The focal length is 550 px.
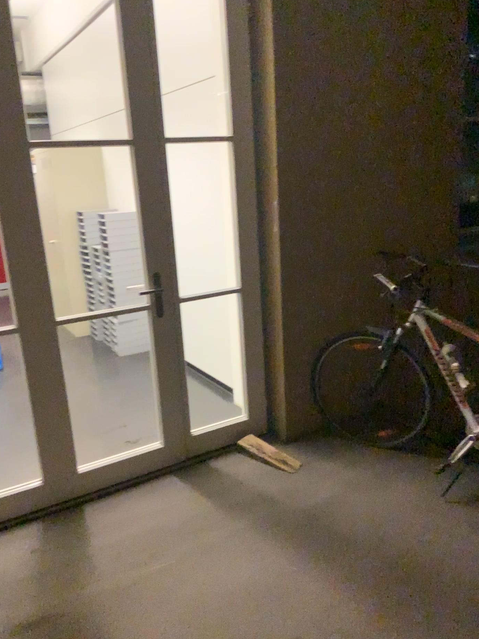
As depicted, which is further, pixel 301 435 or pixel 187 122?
pixel 187 122

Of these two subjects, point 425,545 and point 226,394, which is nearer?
point 425,545

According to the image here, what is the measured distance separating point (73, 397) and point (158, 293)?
1307 mm

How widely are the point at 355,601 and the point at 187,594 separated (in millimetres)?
625

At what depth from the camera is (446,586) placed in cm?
205

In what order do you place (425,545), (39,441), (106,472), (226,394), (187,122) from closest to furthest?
(425,545) → (39,441) → (106,472) → (226,394) → (187,122)

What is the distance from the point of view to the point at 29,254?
2417 mm

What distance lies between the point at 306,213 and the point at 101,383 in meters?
2.15

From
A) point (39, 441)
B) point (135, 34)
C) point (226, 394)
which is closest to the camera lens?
point (135, 34)

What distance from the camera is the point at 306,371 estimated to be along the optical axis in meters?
3.20

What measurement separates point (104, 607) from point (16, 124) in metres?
1.96

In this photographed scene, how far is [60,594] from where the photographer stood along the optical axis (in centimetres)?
214

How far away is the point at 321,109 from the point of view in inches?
114

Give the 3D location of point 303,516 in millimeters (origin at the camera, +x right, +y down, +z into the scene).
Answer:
(292, 892, 2509)

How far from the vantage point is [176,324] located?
2870 millimetres

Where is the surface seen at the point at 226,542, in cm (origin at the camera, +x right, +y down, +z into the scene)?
(-6, 95, 237)

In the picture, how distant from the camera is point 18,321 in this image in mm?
2463

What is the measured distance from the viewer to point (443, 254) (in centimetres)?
358

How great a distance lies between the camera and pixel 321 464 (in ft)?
9.64

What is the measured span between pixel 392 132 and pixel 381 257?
713 millimetres

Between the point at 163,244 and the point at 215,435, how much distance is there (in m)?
1.13

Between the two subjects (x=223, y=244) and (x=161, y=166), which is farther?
(x=223, y=244)

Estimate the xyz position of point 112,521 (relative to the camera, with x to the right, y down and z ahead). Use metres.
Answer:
(-0.59, 0.94, 2.57)
